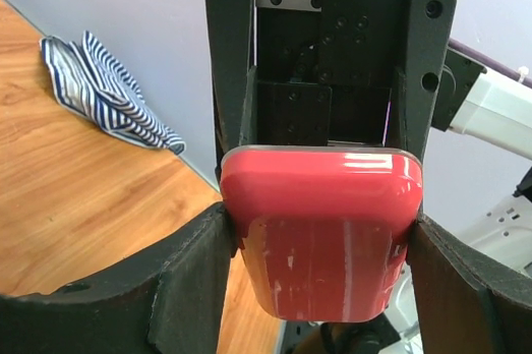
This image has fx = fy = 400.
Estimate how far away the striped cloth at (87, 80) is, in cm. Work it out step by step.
True span ~ 22.1 cm
Opposite edges: (46, 37), (152, 148)
Span in the image = sqrt((152 - 46)**2 + (148 - 37)**2) = 153 px
Distance = focal length * true span / span in the image = 400 * 22.1 / 153 = 57.8 cm
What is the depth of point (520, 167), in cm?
71.8
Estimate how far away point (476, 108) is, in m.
0.32
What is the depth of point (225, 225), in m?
0.13
